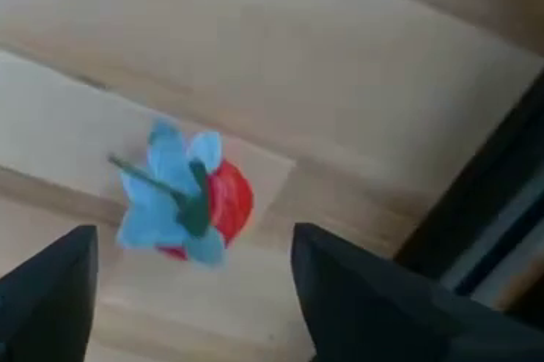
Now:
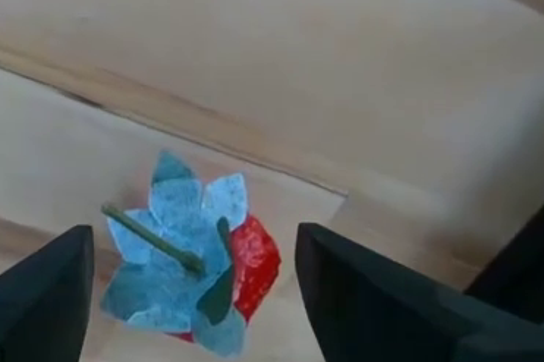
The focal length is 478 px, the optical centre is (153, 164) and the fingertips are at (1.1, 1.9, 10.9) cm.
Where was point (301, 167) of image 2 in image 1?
[262, 138]
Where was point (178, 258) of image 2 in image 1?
[171, 193]
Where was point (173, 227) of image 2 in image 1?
[166, 173]
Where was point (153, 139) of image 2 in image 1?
[145, 112]
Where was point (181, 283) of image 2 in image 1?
[173, 212]
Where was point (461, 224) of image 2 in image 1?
[396, 184]
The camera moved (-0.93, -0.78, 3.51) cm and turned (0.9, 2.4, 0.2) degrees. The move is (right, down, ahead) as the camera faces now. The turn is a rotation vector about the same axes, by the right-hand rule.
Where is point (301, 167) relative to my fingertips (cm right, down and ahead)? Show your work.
Same point in image 1: (262, 138)
Lens distortion: small
Without the rotation = (262, 138) rotated by (-0.9, -2.4, -0.2) degrees = (241, 145)
Shift in x = 241 - 301 = -60 px
Pixels from centre = 241 - 153 = 88 px
Depth = (focal length · move right - pixels from centre · move ahead) / shift = (478 · (-0.93) - 88 · 3.51) / (-60) = (-444.54 - 308.88) / (-60) = -753.42 / (-60) = 12.6 cm
Right of the camera = (x - centre x) · depth / focal length = (301 - 153) · 12.6 / 478 = 3.9 cm
Down from the camera = (y - centre y) · depth / focal length = (167 - 164) · 12.6 / 478 = 0.1 cm
Offset = (right, down, depth) - fingertips = (3.9, 0.1, 12.6) - (1.1, 1.9, 10.9) = (2.8, -1.8, 1.7) cm
Between the fingers? no
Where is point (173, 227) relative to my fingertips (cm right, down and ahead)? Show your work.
Same point in image 1: (166, 173)
Lens distortion: small
Without the rotation = (166, 173) rotated by (-0.9, -2.4, -0.2) degrees = (146, 181)
Shift in y = 181 - 227 = -46 px
Pixels from centre = 181 - 164 = 17 px
Depth = (focal length · move down - pixels from centre · move ahead) / shift = (478 · (-0.78) - 17 · 3.51) / (-46) = (-372.84 - 59.67) / (-46) = -432.51 / (-46) = 9.4 cm
Right of the camera = (x - centre x) · depth / focal length = (173 - 153) · 9.4 / 478 = 0.4 cm
Down from the camera = (y - centre y) · depth / focal length = (227 - 164) · 9.4 / 478 = 1.2 cm
Offset = (right, down, depth) - fingertips = (0.4, 1.2, 9.4) - (1.1, 1.9, 10.9) = (-0.7, -0.7, -1.5) cm
Between the fingers? maybe
